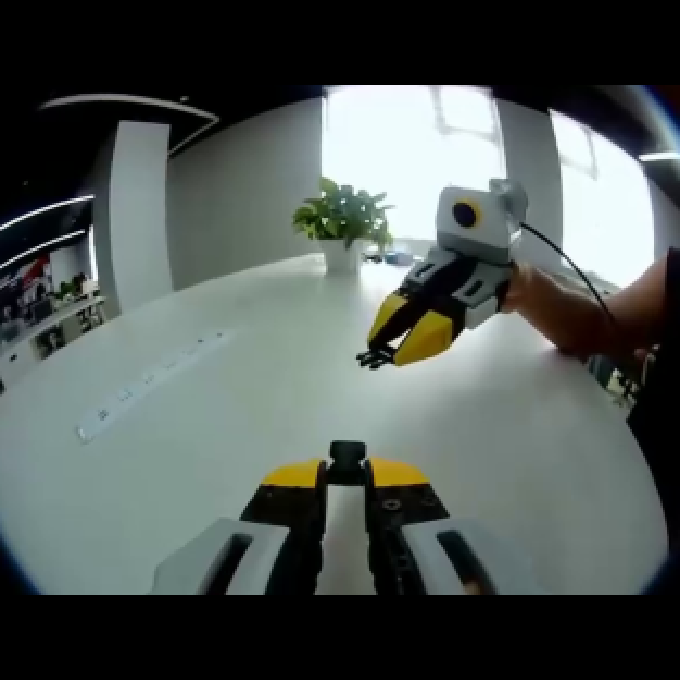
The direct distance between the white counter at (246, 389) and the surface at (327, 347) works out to 12.7 centimeters.
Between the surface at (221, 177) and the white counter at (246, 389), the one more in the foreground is the white counter at (246, 389).
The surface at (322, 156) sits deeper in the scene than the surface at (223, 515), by 177.6 centimeters.
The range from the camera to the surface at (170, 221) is 251.6 centimeters.
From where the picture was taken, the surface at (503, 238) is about 16.3 centimeters away.
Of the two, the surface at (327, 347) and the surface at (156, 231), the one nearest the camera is the surface at (327, 347).
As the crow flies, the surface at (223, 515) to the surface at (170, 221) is 370.0 centimeters.
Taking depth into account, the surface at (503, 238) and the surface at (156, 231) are 272.6 centimeters apart.
